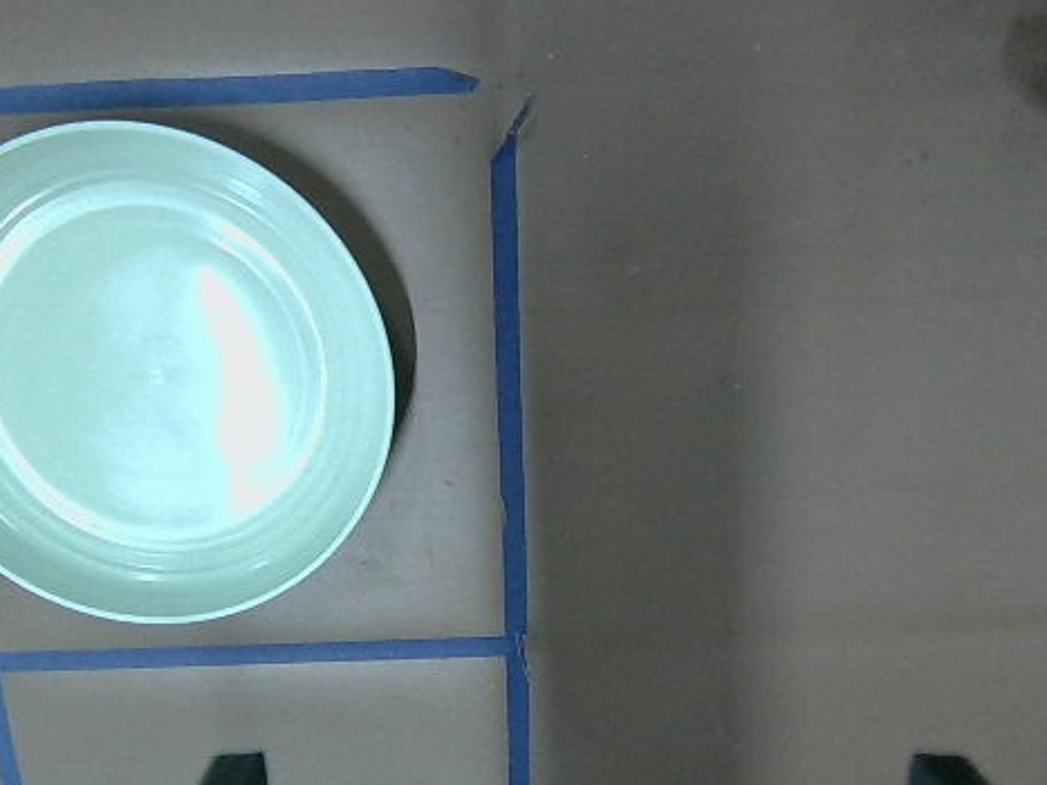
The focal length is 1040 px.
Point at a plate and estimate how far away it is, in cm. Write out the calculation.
Location: (137, 373)
Edges: (137, 124), (137, 620)
Span in pixels = 620 - 124 = 496 px
Actual span: about 19.7 cm
Depth = focal length * actual span / span in pixels = 1040 * 19.7 / 496 = 41.3 cm
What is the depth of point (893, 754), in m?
0.473
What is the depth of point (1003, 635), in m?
0.455
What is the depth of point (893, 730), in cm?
46.9
